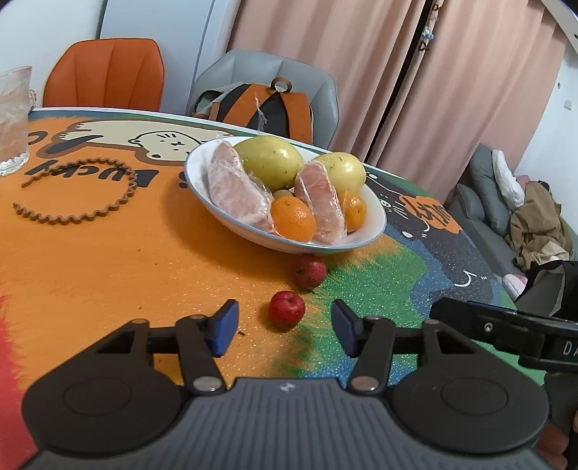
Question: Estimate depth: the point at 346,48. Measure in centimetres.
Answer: Looks like 118.6 cm.

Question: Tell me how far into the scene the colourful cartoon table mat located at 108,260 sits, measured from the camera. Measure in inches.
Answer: Maybe 6.6 in.

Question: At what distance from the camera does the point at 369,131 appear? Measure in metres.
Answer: About 1.486 m from the camera.

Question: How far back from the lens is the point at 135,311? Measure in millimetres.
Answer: 147 mm from the camera.

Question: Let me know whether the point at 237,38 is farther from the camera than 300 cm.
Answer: no

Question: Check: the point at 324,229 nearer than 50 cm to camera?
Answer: yes

